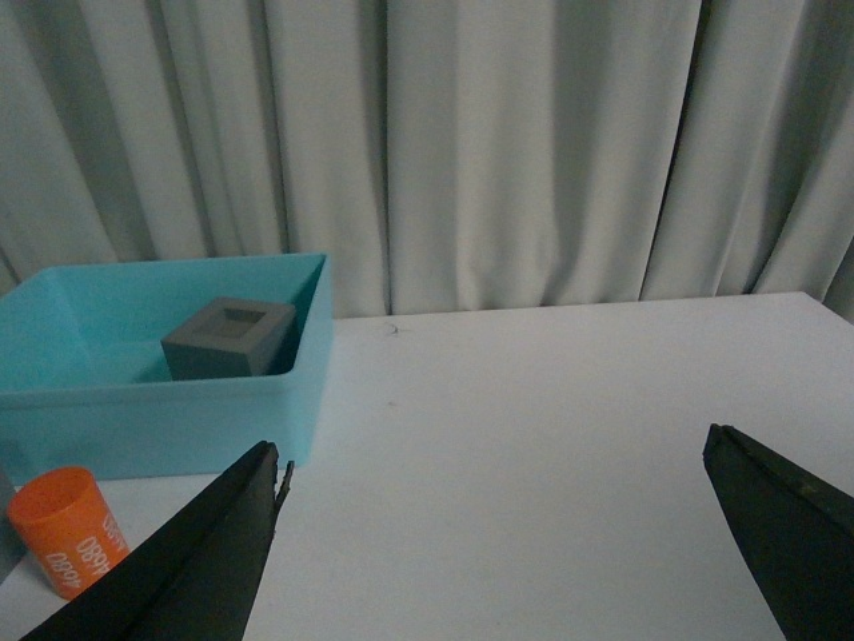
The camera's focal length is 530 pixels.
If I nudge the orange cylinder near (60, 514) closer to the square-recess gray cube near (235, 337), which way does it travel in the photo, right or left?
Right.

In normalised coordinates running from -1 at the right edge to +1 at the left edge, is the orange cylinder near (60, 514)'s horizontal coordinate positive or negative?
Positive.

